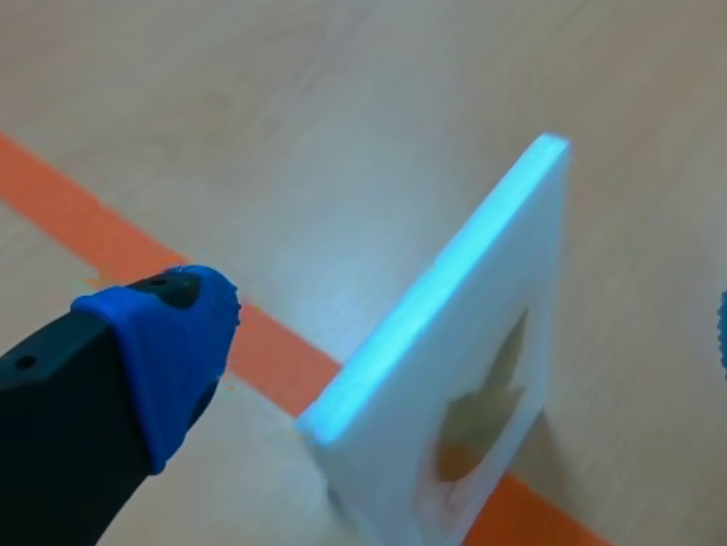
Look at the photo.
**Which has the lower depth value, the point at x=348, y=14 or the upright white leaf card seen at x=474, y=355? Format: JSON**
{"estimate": "upright white leaf card seen at x=474, y=355"}

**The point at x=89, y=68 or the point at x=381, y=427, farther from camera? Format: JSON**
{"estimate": "point at x=89, y=68"}

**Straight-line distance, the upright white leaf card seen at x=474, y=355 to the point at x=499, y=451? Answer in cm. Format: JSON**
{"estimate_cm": 5.4}

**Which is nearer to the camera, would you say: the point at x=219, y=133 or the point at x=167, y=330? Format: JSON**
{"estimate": "point at x=167, y=330"}

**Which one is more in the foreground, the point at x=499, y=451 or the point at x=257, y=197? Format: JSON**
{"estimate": "point at x=499, y=451"}

